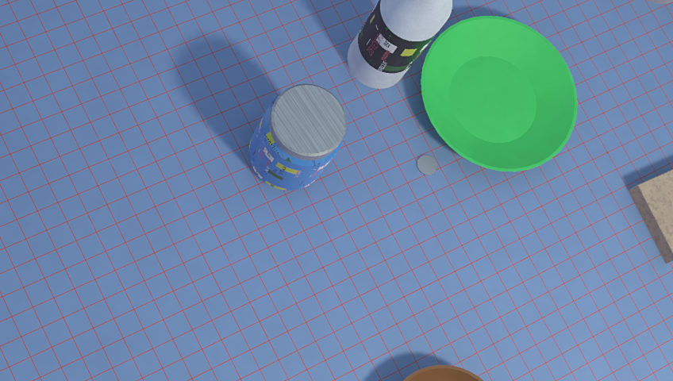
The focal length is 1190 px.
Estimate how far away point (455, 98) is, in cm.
117.7
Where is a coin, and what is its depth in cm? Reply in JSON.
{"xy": [426, 164], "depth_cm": 115.1}
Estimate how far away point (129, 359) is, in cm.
102.9
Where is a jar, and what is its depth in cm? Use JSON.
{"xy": [298, 136], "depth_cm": 101.9}
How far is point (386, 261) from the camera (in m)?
1.114
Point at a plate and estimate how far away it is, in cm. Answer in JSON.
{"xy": [499, 94], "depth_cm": 119.1}
